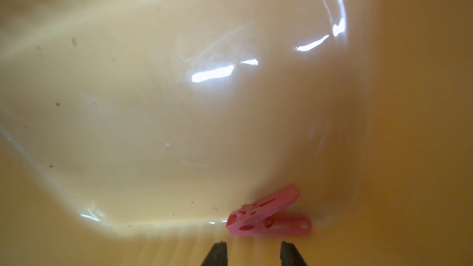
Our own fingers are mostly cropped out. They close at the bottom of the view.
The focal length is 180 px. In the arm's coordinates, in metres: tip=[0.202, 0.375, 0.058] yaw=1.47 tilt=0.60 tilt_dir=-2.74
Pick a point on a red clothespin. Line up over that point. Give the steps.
Red clothespin: pixel (257, 219)
Where the gripper would land: (268, 232)
Error right in the image ≈ -0.007 m
Error up in the image ≈ 0.009 m
Image right, in the arm's axes = (cos(yaw), sin(yaw)) = (cos(1.47), sin(1.47)) = (0.101, 0.995)
Image up, in the arm's axes = (-sin(yaw), cos(yaw)) = (-0.995, 0.101)
Move = error right · image right + error up · image up = -0.007 · (0.101, 0.995) + 0.009 · (-0.995, 0.101) = (-0.010, -0.006) m
Target = tip + move = (0.202, 0.375) + (-0.010, -0.006) = (0.192, 0.369) m
Distance to move = √((-0.010)² + (-0.006)²) = 0.012 m
Already lined up (within 0.02 m)? 0.012 < 0.02, so yes
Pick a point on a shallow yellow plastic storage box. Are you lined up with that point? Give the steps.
Shallow yellow plastic storage box: pixel (175, 103)
Where the gripper would land: (268, 232)
Error right in the image ≈ -0.049 m
Error up in the image ≈ 0.077 m
Image right, in the arm's axes = (cos(yaw), sin(yaw)) = (cos(1.47), sin(1.47)) = (0.101, 0.995)
Image up, in the arm's axes = (-sin(yaw), cos(yaw)) = (-0.995, 0.101)
Move = error right · image right + error up · image up = -0.049 · (0.101, 0.995) + 0.077 · (-0.995, 0.101) = (-0.082, -0.041) m
Target = tip + move = (0.202, 0.375) + (-0.082, -0.041) = (0.120, 0.334) m
Distance to move = √((-0.082)² + (-0.041)²) = 0.092 m
Lined up (within 0.02 m)? 0.092 ≥ 0.02, so no
